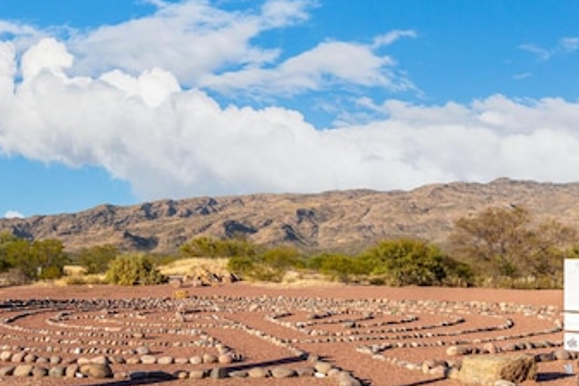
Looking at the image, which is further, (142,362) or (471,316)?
(471,316)

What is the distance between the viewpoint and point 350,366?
11.1 m

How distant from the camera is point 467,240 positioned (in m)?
38.3

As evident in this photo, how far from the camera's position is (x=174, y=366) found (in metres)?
10.9

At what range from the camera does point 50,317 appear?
1771 centimetres

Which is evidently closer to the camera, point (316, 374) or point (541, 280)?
point (316, 374)

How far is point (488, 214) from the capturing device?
3772 centimetres

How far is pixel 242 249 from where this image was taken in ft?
154

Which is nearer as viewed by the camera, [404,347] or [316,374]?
[316,374]

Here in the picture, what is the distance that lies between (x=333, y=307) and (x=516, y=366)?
1118 centimetres

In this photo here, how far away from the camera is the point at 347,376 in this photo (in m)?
9.83

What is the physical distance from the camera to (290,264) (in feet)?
147

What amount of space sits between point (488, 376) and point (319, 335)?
519 centimetres

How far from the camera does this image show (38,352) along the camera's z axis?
38.3 feet

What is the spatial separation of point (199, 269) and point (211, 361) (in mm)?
24845

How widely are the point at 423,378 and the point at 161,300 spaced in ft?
46.8

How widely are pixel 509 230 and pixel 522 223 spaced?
4.09 feet

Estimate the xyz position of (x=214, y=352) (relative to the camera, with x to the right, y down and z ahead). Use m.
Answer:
(-1.34, 2.85, 12.24)

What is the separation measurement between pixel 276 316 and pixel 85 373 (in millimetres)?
8532

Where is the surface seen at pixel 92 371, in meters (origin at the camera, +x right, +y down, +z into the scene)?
(-2.91, 2.63, 9.93)

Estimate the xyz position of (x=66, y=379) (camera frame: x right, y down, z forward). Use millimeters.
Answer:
(-3251, 2724, 9769)

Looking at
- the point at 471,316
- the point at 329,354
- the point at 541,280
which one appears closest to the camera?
the point at 329,354

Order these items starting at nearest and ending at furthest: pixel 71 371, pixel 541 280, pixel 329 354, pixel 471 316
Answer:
pixel 71 371
pixel 329 354
pixel 471 316
pixel 541 280
